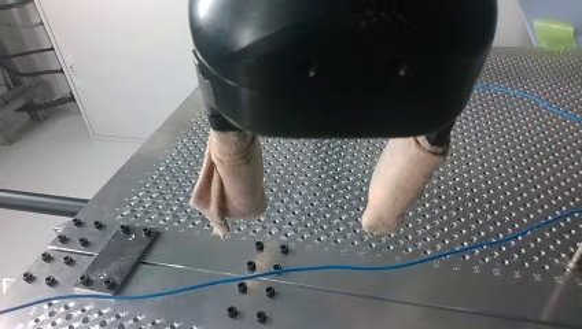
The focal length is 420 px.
Pick the farther one: the spot at (x=153, y=188) or the spot at (x=37, y=139). spot at (x=37, y=139)
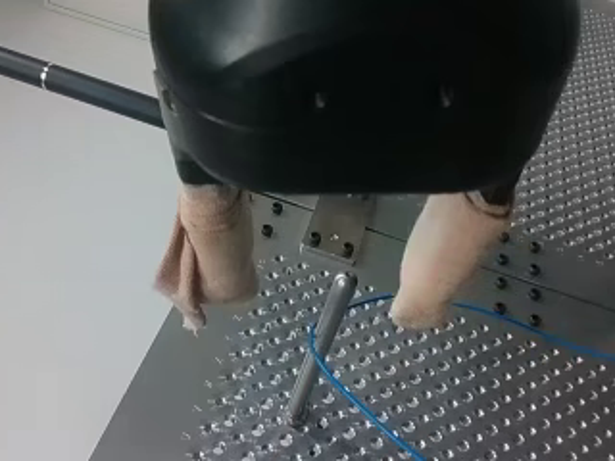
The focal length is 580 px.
Pick the farther one: the spot at (x=256, y=196) or the spot at (x=554, y=193). spot at (x=554, y=193)
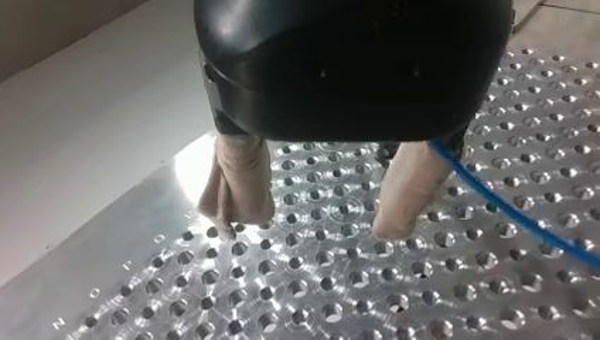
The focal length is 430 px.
Pick the farther one: the spot at (x=498, y=136) or the desk located at (x=304, y=282). spot at (x=498, y=136)
